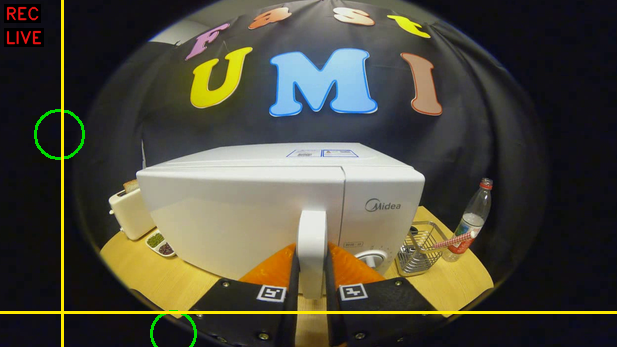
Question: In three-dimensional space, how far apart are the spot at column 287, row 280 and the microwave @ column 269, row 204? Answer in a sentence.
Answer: The direct distance between the spot at column 287, row 280 and the microwave @ column 269, row 204 works out to 66 millimeters.

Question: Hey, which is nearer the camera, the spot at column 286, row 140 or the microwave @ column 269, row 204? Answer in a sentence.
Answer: Of the microwave @ column 269, row 204 and the spot at column 286, row 140, the one nearer the lens is the microwave @ column 269, row 204.

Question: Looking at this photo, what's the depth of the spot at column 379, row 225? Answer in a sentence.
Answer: The spot at column 379, row 225 appears at a camera distance of 120 millimeters.

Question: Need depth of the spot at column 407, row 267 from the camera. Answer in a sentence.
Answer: From the viewpoint of this photo, the spot at column 407, row 267 is 197 millimeters away.

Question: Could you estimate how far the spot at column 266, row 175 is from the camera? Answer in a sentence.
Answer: From the lens, the spot at column 266, row 175 is about 117 millimeters away.

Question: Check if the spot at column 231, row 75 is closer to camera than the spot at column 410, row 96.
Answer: Nope.

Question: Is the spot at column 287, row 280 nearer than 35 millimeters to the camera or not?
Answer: Nope.

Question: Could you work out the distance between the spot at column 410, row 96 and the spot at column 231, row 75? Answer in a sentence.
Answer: The segment joining the spot at column 410, row 96 and the spot at column 231, row 75 has a length of 642 millimeters.

